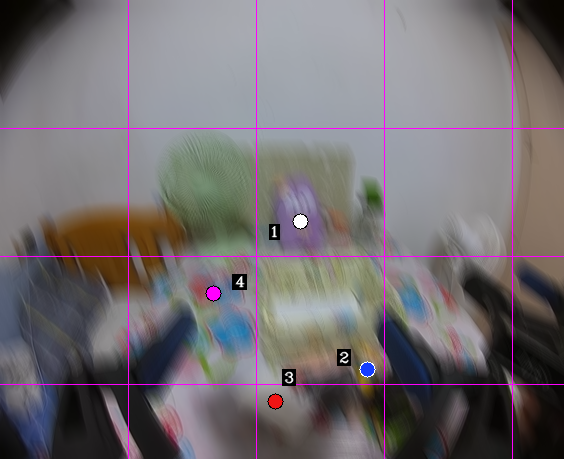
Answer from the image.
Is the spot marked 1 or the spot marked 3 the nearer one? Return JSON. {"value": "spot marked 3"}
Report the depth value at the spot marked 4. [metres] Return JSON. {"value_m": 0.447}
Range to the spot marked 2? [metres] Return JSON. {"value_m": 0.239}
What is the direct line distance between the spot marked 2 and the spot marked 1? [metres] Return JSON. {"value_m": 0.431}
